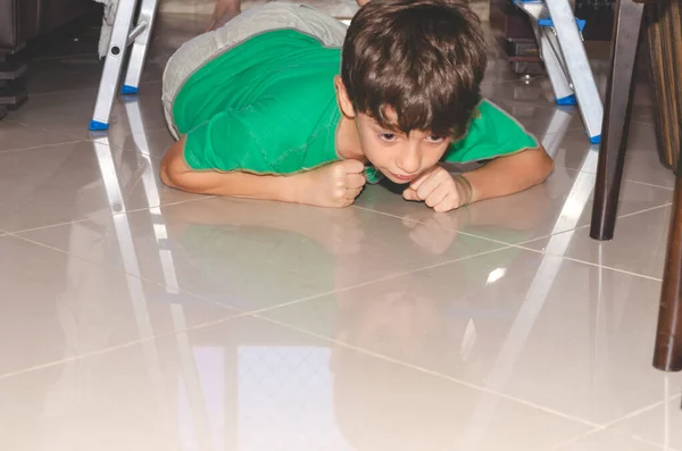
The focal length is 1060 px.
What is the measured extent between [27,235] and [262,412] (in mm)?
646

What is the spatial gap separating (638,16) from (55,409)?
922mm

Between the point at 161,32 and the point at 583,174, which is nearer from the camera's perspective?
the point at 583,174

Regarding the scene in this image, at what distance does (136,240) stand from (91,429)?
554mm

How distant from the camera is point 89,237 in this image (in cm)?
146

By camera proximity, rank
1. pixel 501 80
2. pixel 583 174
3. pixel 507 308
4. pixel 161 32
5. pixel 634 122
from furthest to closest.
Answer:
1. pixel 161 32
2. pixel 501 80
3. pixel 634 122
4. pixel 583 174
5. pixel 507 308

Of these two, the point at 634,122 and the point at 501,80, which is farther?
the point at 501,80

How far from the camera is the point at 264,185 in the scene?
64.7 inches

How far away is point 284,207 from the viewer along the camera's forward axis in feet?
5.35

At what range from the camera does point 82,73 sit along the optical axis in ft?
9.62

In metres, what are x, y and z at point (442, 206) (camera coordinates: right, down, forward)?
(0.15, -0.03, 1.61)

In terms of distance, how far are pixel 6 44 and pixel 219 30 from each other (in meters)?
0.49

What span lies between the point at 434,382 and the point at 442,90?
0.49 meters

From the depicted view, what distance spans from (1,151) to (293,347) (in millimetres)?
1059

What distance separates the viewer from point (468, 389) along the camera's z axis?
1.01 m

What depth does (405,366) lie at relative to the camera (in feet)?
3.48

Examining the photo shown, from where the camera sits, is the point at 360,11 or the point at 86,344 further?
the point at 360,11

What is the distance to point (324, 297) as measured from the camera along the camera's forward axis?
1250 millimetres

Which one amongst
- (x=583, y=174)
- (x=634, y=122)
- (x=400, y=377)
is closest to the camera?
(x=400, y=377)

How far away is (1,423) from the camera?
0.93 metres

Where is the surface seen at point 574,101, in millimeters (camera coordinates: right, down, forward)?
(552, -293, 2508)

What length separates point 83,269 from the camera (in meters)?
1.33

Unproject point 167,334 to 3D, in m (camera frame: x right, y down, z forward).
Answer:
(-0.18, 0.12, 1.13)
